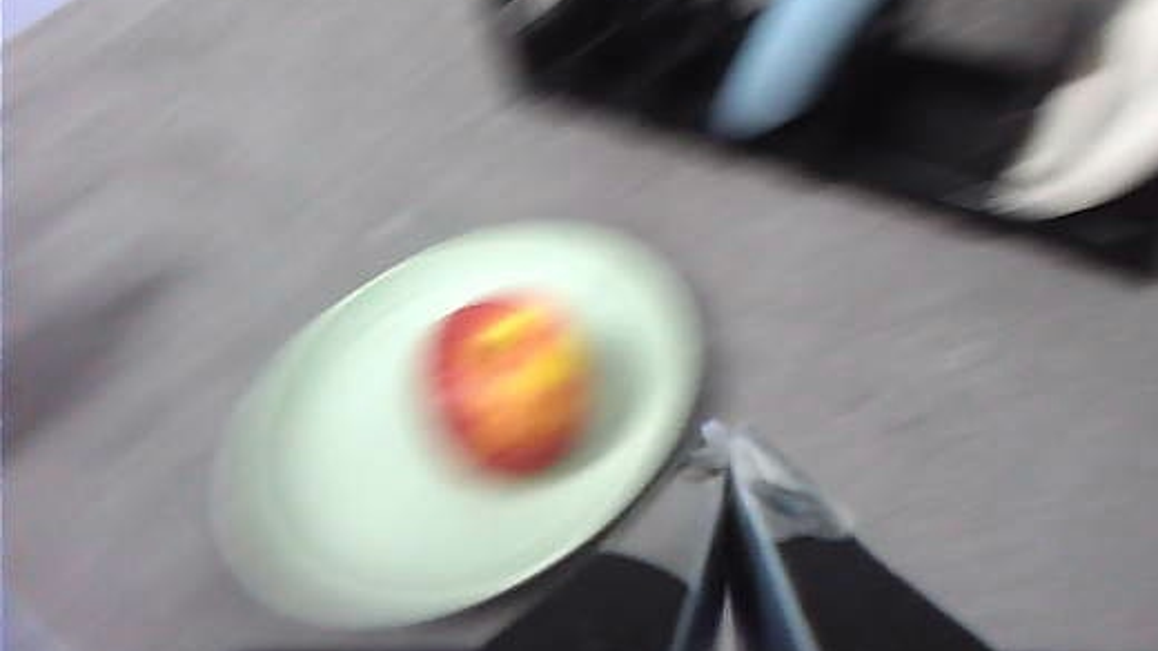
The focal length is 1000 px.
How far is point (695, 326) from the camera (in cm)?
49.4
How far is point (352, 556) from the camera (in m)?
0.428
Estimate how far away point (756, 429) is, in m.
0.450
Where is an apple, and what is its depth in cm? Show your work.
Position in the image: (508, 382)
Endpoints: (485, 297), (538, 473)
Size in pixels = sqrt((538 - 485)^2 + (473 - 297)^2) = 184 px
Real size ≈ 7.8 cm
Distance from the camera = focal length * real size / size in pixels = 1000 * 7.8 / 184 = 42.4 cm
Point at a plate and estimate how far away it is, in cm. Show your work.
Position in the image: (337, 473)
Endpoints: (231, 565), (687, 285)
Size in pixels = sqrt((687 - 231)^2 + (565 - 285)^2) = 535 px
Real size ≈ 23.9 cm
Distance from the camera = focal length * real size / size in pixels = 1000 * 23.9 / 535 = 44.7 cm
